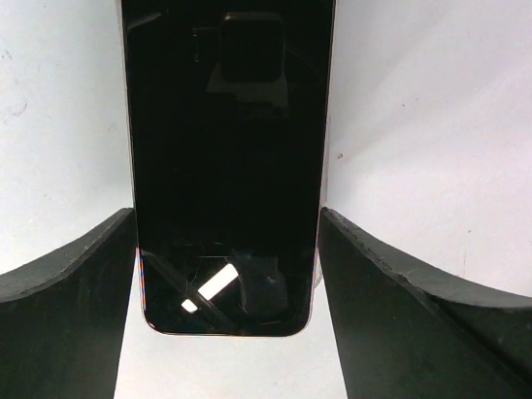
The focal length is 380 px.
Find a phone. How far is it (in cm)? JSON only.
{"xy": [228, 32], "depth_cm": 12.9}
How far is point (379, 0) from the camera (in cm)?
14.3
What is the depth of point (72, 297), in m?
0.085
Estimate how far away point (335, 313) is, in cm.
12.4
